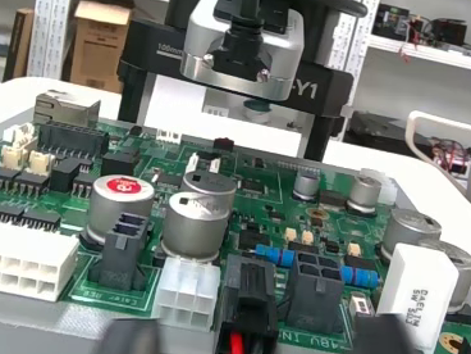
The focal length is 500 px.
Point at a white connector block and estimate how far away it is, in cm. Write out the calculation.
Pixel: (18, 262)
Endpoints: (10, 294), (23, 229)
Apparent span = sqrt((23 - 10)**2 + (294 - 229)**2) = 66 px
True span ~ 1.6 cm
Depth = focal length * true span / apparent span = 500 * 1.6 / 66 = 12.1 cm
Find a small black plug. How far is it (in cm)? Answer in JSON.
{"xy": [247, 313], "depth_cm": 11.4}
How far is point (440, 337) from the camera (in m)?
0.144
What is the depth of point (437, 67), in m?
2.871
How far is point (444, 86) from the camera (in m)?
2.896
